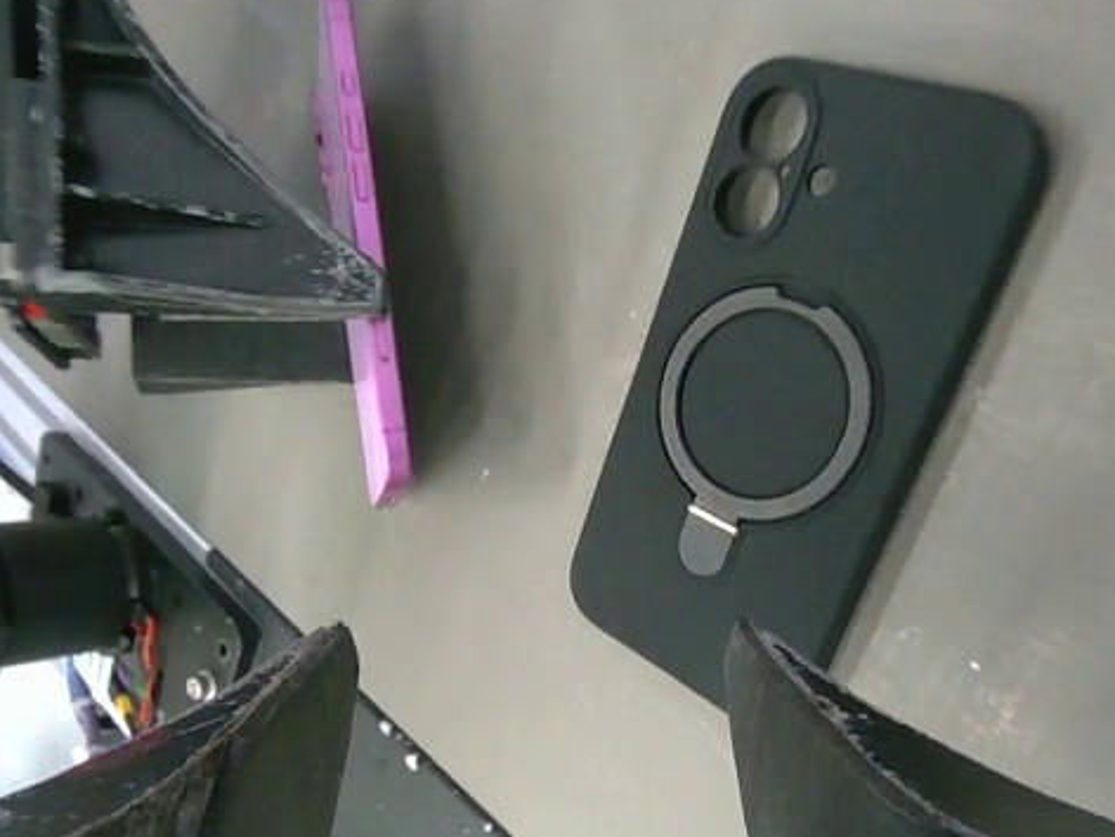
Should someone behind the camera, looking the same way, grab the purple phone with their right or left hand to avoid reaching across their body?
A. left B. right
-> A. left
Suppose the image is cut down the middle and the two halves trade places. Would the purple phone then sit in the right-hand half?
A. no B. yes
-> B. yes
